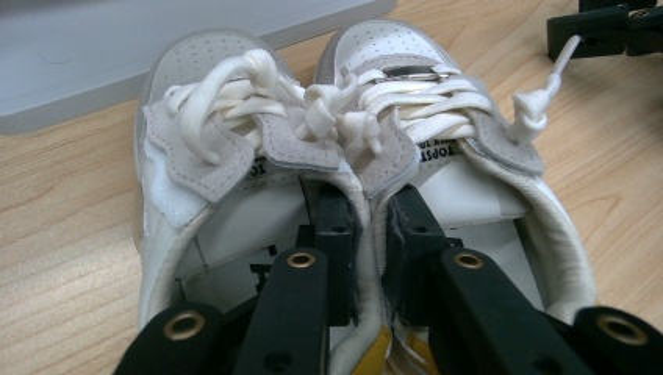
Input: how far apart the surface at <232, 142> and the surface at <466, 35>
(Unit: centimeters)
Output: Looks like 19.3cm.
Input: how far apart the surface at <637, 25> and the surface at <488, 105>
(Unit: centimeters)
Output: Looks like 15.0cm.
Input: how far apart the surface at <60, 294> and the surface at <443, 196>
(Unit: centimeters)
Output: Looks like 14.2cm.
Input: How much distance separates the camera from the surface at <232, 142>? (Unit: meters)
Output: Roughly 0.088m.
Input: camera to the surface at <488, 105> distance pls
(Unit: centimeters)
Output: It's about 10.0cm away.
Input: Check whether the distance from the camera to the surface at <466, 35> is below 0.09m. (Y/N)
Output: N
